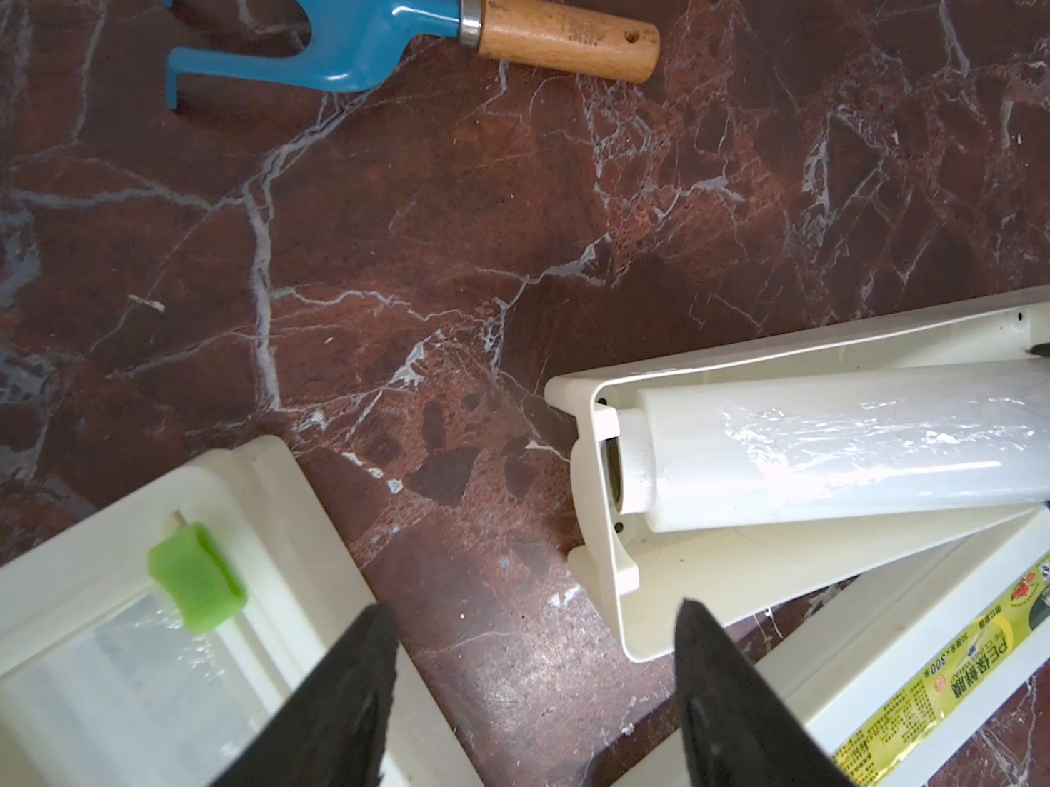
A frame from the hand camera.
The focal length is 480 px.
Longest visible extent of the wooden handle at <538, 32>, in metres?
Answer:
0.077 metres.
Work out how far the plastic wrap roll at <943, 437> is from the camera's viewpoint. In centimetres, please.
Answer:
17.3 centimetres.
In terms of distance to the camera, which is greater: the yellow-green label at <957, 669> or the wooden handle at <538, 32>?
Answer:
The yellow-green label.
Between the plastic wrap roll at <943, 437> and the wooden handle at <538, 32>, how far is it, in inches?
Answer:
8.3 inches.
